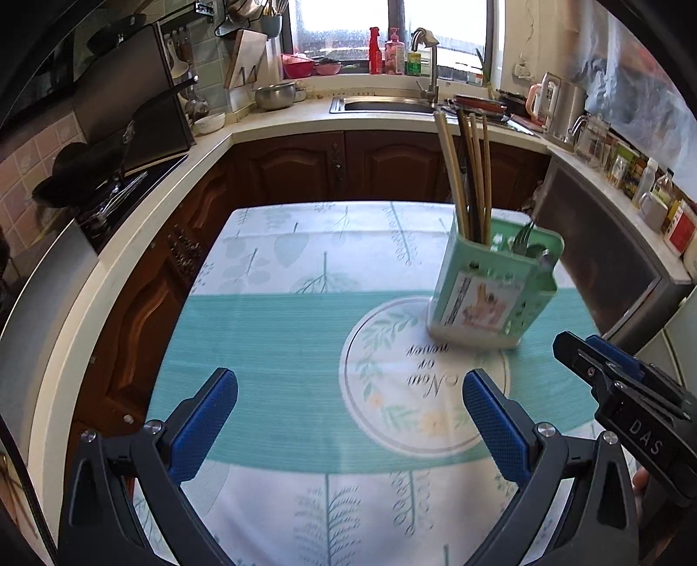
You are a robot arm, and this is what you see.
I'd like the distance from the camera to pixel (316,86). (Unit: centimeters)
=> 98.1 centimeters
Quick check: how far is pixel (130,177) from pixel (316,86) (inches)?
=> 36.4 inches
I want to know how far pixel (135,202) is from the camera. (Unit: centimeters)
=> 41.3 centimeters
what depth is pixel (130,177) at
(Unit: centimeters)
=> 53.2 centimeters
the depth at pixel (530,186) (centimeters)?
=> 79.2 centimeters
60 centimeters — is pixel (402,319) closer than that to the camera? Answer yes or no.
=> yes
